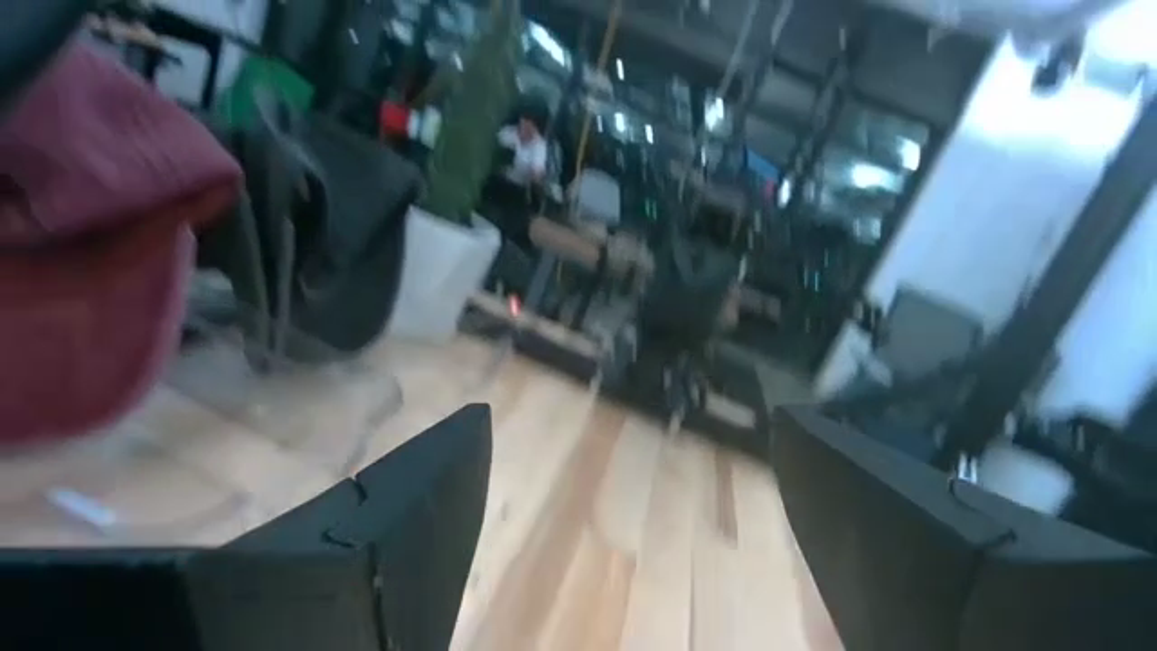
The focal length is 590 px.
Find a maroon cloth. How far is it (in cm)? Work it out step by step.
Location: (118, 174)
Edges: (120, 67), (120, 416)
Apparent span = 416 - 67 = 349 px
Real span ≈ 18.5 cm
Depth = focal length × real span / apparent span = 590 × 18.5 / 349 = 31.3 cm
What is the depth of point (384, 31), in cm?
459.3
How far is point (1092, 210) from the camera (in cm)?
59.2
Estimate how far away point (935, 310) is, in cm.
258.4
